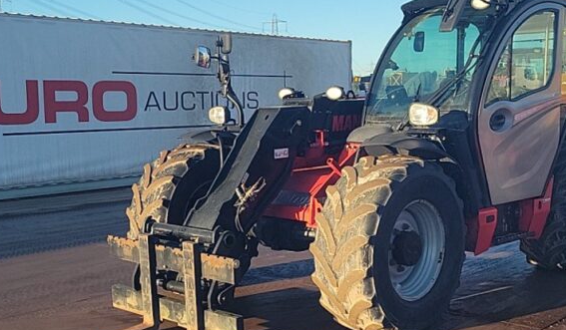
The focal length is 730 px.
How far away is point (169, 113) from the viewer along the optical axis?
15.8 metres

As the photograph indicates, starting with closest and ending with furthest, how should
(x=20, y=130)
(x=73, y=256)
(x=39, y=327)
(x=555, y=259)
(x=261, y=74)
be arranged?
(x=39, y=327) → (x=555, y=259) → (x=73, y=256) → (x=20, y=130) → (x=261, y=74)

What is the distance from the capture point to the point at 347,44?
64.1 ft

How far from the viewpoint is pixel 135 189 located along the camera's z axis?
586cm

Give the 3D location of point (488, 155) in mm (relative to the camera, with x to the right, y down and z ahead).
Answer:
(1642, -80, 5778)

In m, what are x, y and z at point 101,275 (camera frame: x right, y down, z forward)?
(-1.81, 1.11, 7.32)

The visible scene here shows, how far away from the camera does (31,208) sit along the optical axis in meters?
12.3

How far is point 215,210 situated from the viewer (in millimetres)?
5161

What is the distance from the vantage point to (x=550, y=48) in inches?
249

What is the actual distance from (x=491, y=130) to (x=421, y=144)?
939 mm

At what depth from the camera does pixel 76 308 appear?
242 inches

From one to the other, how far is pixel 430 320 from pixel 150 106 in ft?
36.6

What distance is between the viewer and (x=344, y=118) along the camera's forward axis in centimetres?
635

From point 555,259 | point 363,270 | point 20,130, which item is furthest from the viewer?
point 20,130

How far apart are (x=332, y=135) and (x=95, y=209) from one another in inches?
272

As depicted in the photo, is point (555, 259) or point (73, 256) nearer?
point (555, 259)

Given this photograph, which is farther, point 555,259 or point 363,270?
point 555,259

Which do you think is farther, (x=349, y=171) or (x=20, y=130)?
(x=20, y=130)

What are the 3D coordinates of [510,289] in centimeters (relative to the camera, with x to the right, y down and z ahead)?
(206, 113, 652)

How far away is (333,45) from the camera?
19.1 m

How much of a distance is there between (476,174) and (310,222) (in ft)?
4.49

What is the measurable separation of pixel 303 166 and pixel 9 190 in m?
8.94

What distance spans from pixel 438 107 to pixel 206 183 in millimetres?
1965
